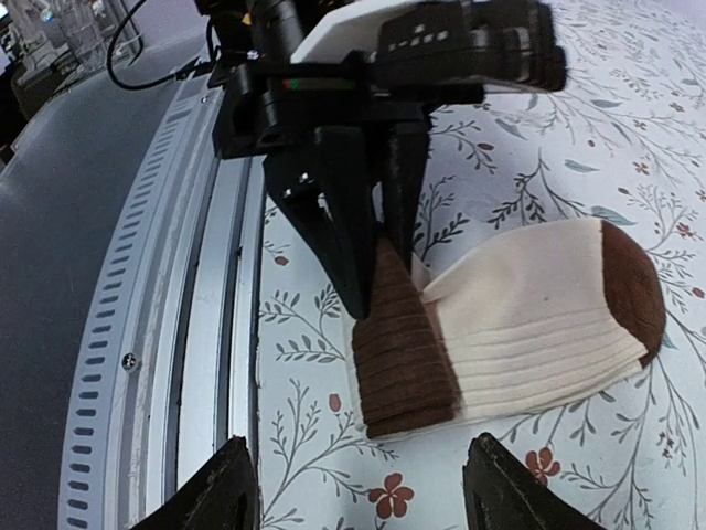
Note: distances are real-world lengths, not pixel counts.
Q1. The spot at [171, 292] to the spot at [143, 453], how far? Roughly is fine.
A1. It's about 97 millimeters.

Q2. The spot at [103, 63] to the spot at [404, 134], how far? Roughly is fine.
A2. It's about 822 millimeters.

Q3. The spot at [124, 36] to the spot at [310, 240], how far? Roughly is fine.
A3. It's about 701 millimeters.

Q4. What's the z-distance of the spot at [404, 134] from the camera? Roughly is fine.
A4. The camera is 145 millimeters from the spot at [404, 134].

